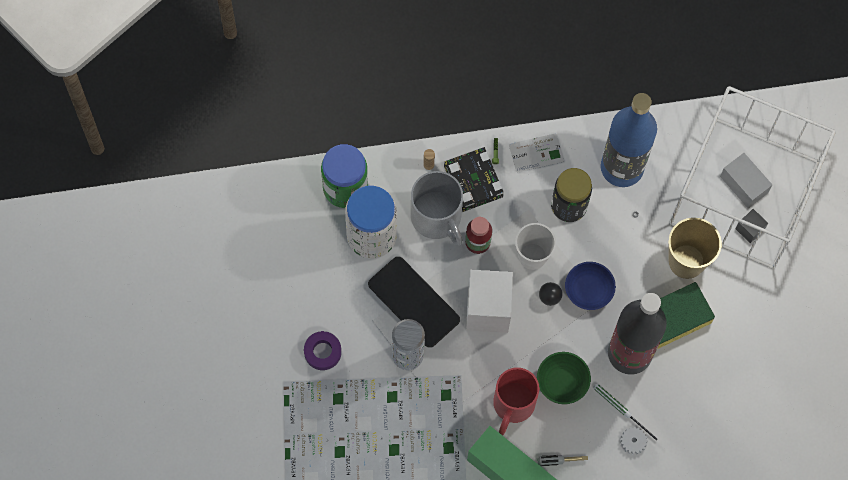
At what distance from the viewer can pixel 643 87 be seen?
446.7 cm

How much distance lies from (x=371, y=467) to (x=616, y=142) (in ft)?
2.196

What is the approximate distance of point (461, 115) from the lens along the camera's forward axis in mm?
4441

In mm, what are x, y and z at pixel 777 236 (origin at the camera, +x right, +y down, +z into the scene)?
(578, -6, 3424)

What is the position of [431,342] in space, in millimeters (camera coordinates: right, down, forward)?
(13, 172, 3507)

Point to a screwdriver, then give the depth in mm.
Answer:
[558,459], 3441 mm

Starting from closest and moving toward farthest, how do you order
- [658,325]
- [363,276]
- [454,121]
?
[658,325] < [363,276] < [454,121]

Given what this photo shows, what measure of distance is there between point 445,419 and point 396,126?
1102 millimetres

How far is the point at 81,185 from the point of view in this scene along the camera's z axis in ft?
14.375

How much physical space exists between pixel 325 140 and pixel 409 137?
17.7cm

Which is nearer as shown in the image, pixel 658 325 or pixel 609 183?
pixel 658 325

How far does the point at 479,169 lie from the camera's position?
3.583m

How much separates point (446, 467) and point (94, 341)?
0.627m

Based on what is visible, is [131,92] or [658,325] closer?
[658,325]

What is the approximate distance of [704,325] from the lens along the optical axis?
3.519 metres

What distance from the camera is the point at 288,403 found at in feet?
11.416

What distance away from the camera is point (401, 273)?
354.4 centimetres

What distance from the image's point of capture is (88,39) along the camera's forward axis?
3986 mm
